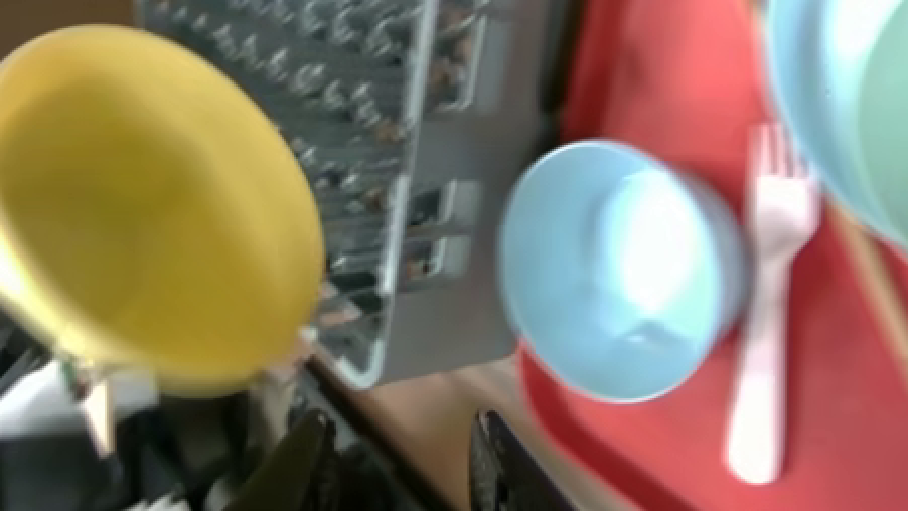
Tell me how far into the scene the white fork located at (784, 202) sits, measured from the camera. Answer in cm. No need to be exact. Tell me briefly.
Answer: I'd say 27 cm.
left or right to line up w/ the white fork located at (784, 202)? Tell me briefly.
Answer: right
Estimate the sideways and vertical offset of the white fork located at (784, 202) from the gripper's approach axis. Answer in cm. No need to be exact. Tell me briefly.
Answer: Shift 16 cm right and 4 cm down.
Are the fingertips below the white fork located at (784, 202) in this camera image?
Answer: Yes.
